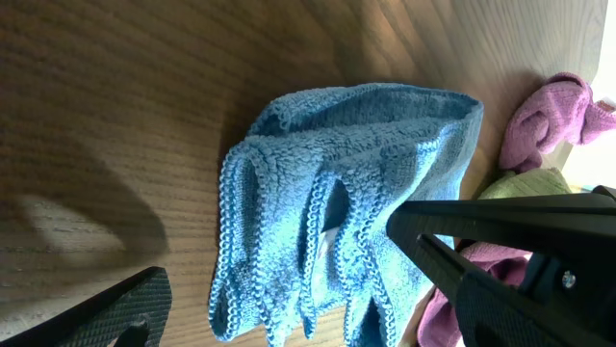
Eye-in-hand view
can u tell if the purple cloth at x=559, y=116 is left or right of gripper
right

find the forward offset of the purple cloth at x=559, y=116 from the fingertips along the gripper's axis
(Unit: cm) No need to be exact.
26

